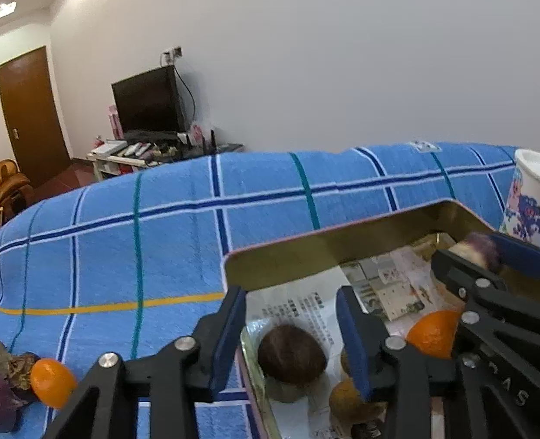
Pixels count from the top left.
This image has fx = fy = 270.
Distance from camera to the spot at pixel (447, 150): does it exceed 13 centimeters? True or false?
True
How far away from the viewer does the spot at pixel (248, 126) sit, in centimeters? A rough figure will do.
About 141 centimeters
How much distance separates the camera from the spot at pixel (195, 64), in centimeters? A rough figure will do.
About 135 centimeters
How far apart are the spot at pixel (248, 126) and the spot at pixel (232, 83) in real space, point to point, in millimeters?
About 263 millimeters
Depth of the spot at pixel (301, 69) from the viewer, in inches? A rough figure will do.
About 43 inches
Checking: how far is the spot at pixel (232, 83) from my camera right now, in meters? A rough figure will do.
About 1.31 meters
